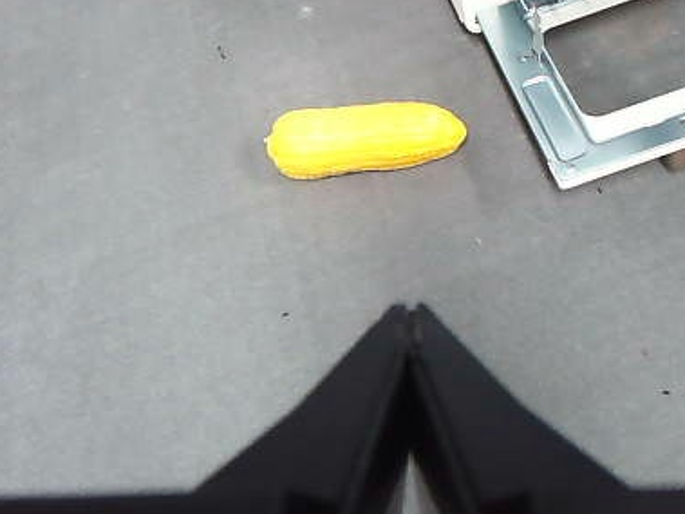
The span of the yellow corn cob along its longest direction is 5 inches.
